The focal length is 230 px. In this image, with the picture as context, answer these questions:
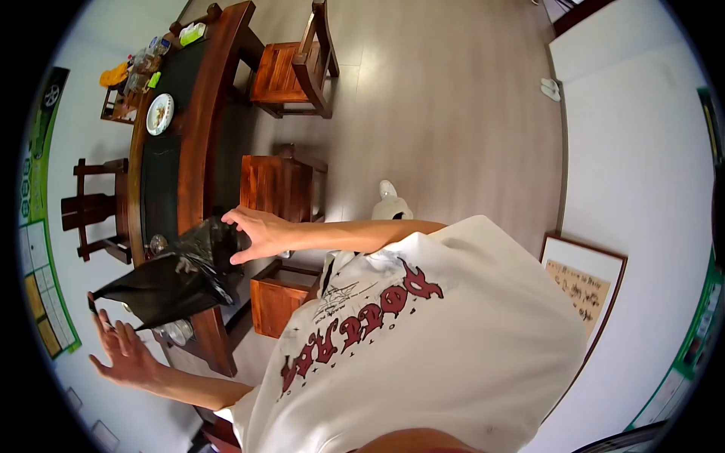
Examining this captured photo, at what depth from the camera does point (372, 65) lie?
1492 mm

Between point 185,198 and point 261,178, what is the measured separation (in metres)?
0.442

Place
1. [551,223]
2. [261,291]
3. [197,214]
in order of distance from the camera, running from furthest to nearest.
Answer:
[551,223] > [261,291] > [197,214]

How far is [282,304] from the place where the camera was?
4.086ft

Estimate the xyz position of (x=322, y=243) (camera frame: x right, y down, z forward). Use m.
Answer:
(-0.087, 0.043, 0.368)

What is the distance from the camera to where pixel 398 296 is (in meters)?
0.276

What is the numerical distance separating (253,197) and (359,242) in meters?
1.025

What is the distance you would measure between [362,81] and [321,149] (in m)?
0.592

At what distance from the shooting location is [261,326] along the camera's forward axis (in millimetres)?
1270

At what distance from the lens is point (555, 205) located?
1648 millimetres

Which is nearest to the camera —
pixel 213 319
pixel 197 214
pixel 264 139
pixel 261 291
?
pixel 197 214

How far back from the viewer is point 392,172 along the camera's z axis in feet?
5.143

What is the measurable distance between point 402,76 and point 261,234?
1629 millimetres

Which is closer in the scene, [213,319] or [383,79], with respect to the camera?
[213,319]

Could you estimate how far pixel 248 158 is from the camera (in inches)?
44.04

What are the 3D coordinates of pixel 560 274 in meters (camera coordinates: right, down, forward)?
(1.510, 0.474, 1.423)

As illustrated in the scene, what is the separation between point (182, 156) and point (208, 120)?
234 mm

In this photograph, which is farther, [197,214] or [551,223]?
[551,223]

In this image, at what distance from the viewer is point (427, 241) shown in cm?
31.0

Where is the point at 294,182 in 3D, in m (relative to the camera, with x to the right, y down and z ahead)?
(-0.408, -0.171, 1.106)

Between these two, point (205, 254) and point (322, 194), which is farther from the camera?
point (322, 194)

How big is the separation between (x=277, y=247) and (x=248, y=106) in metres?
1.663

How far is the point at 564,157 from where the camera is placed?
1622 millimetres
